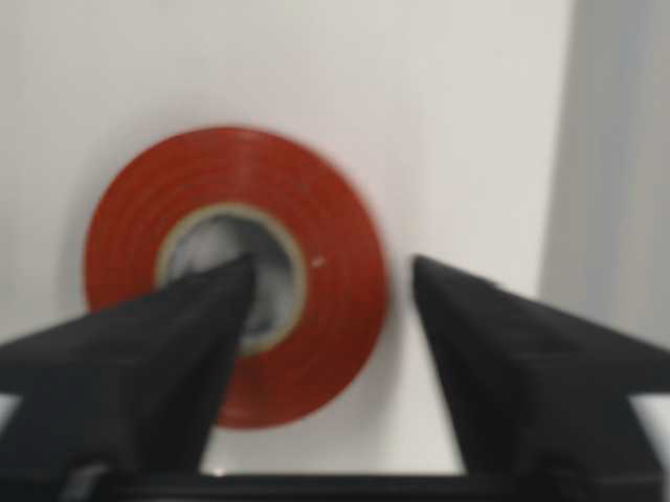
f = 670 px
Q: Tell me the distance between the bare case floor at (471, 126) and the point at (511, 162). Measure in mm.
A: Around 14 mm, point to point.
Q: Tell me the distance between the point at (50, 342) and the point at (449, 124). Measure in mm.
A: Around 110 mm, point to point.
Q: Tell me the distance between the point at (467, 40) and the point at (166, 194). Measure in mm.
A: Around 83 mm, point to point.
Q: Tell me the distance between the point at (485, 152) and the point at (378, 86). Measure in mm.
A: Around 32 mm, point to point.
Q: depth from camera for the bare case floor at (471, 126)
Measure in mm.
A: Looks like 168 mm.
